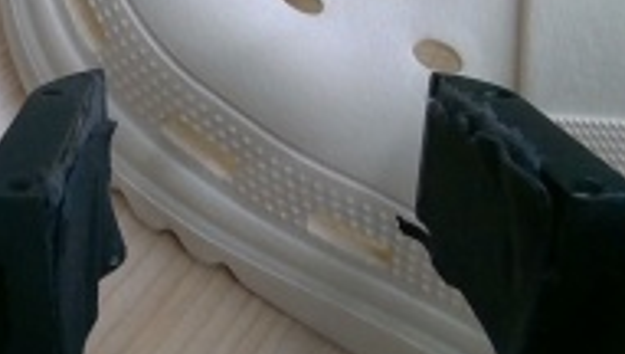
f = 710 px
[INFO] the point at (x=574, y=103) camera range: 12.5 centimeters
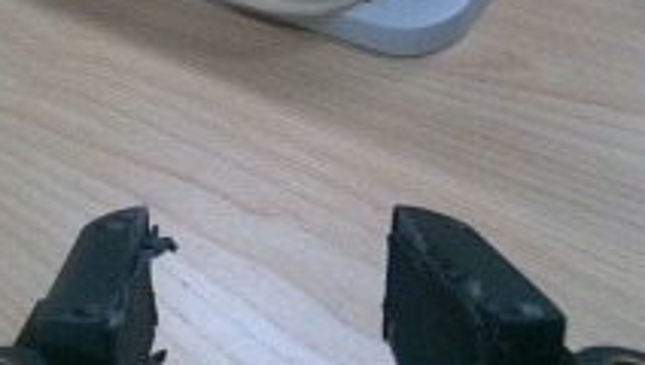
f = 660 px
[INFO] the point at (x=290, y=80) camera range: 24.8 centimeters
